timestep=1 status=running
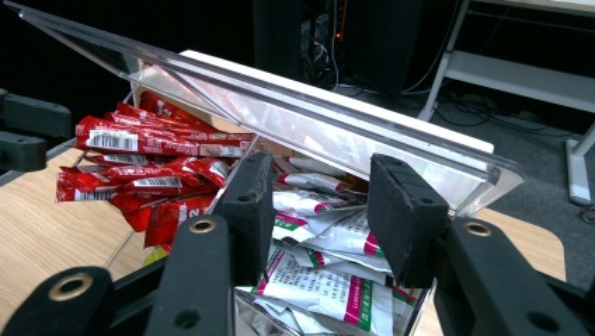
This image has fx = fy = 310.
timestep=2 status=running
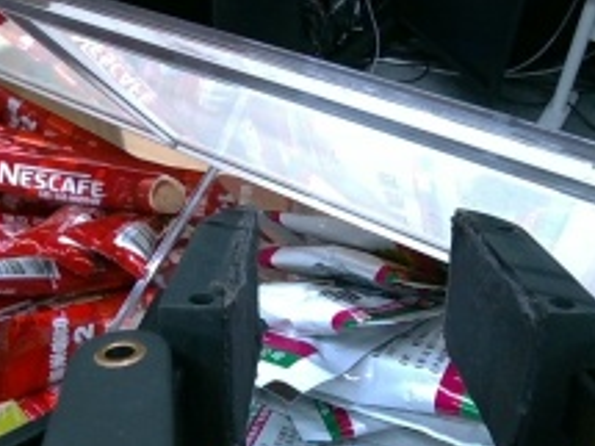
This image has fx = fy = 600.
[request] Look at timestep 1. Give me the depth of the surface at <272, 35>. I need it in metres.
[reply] The depth is 1.35 metres.
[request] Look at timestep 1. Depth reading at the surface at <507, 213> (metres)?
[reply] The surface at <507, 213> sits about 1.27 metres away.
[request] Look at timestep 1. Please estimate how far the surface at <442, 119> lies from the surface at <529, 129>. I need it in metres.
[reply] About 0.48 metres.
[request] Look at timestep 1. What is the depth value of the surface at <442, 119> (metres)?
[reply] It's 1.78 metres away.
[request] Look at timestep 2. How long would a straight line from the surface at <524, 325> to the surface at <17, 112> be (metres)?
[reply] I'd say 0.23 metres.
